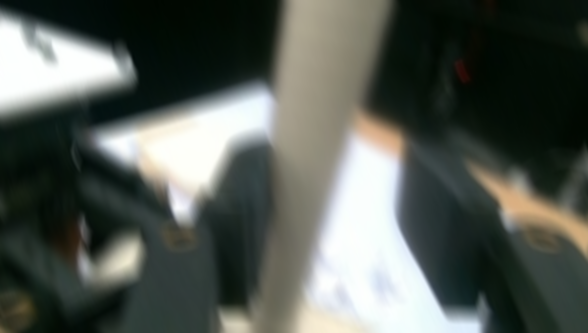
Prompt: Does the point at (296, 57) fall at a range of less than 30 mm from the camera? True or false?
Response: false

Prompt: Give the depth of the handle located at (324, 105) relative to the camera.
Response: 79 mm

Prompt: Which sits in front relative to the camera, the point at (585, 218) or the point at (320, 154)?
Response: the point at (320, 154)

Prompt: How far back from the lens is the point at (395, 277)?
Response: 356 mm

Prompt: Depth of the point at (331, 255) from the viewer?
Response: 373 mm

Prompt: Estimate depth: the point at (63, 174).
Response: 168 mm

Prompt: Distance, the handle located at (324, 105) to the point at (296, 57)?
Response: 11 mm

